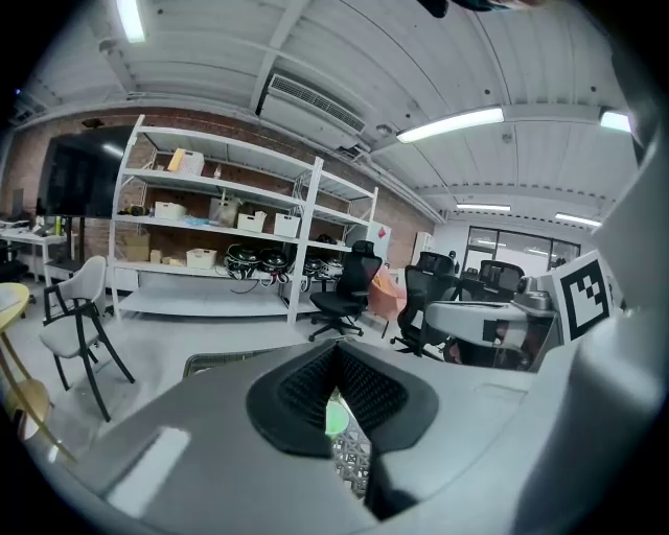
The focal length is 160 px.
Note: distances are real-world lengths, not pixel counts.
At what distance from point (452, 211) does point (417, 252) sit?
79.79 inches

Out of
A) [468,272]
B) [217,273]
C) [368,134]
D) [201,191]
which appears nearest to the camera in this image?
[217,273]

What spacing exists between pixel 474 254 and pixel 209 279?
20.894 feet

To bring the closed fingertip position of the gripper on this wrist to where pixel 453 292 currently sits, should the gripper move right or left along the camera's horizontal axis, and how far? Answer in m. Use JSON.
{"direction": "right", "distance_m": 0.916}

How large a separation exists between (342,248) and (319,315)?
3.146 ft

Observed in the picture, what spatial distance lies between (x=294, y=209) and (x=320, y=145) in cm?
114.2

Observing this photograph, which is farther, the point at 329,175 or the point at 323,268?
the point at 323,268

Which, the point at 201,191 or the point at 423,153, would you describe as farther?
the point at 423,153

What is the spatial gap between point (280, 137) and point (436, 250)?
529.9 centimetres

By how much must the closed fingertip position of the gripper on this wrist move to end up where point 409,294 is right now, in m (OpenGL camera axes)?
(0.728, -0.232, -1.302)

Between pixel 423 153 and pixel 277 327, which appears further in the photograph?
pixel 423 153

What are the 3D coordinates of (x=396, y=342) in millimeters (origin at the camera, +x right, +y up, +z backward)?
(823, -997, -1822)

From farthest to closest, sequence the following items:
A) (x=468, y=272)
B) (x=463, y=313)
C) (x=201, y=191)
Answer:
(x=468, y=272), (x=201, y=191), (x=463, y=313)

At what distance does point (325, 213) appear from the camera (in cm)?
214.3

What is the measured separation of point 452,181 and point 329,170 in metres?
2.68

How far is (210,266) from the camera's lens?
1324 mm

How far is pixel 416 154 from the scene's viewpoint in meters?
2.26

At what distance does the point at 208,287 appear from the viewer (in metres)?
1.79

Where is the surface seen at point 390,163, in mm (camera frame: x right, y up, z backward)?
(1179, 2053, -2786)

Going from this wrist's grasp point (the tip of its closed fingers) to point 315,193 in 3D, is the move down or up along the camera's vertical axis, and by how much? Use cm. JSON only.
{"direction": "up", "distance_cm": 85.7}

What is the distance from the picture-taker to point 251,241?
6.589 ft

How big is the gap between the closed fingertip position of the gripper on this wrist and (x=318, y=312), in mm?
2127

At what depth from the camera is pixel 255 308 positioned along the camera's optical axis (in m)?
1.70

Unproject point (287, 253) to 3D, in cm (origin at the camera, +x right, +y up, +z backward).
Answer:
(-64.3, 16.1, -224.4)

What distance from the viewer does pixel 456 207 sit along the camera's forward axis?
3.88 meters

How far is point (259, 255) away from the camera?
5.365 ft

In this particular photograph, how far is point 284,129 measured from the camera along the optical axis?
1763 millimetres
